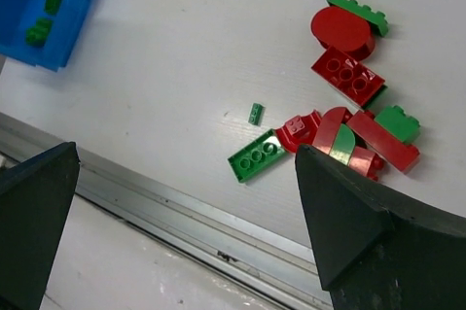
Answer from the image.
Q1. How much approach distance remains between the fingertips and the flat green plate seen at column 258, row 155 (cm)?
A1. 14.7 cm

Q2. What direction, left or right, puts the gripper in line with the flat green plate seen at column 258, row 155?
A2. Right

